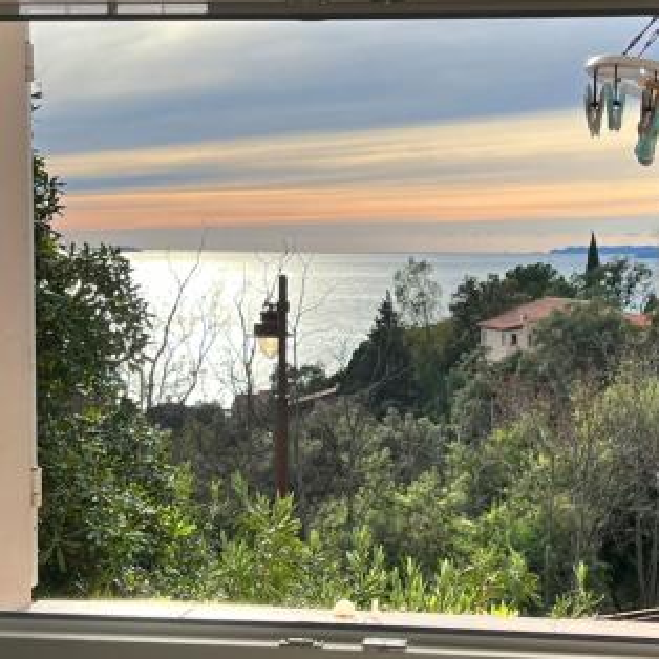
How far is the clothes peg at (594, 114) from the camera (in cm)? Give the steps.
Endpoints: (593, 85), (593, 137)
True size ≈ 7.3 cm
Apparent size = 137 - 85 = 52 px
Focal length ≈ 1400 px
Depth = focal length · true size / apparent size = 1400 · 7.3 / 52 = 196.5 cm
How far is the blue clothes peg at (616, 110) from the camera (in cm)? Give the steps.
Endpoints: (616, 92), (614, 131)
True size ≈ 5.5 cm
Apparent size = √((616 - 614)² + (131 - 92)²) = 39 px
Depth = focal length · true size / apparent size = 1400 · 5.5 / 39 = 197.4 cm
